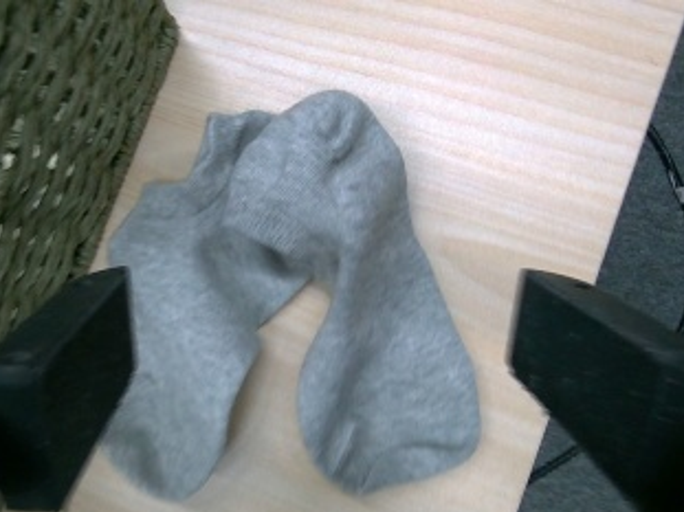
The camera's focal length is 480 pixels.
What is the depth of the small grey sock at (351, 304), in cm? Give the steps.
Actual span ≈ 14.7 cm
Opposite edges: (286, 112), (411, 480)
Apparent span = √((411 - 286)² + (480 - 112)²) = 389 px
Depth = focal length · actual span / apparent span = 480 · 14.7 / 389 = 18.1 cm
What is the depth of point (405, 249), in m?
0.18
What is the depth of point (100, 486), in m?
0.20
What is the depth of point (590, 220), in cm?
18.2
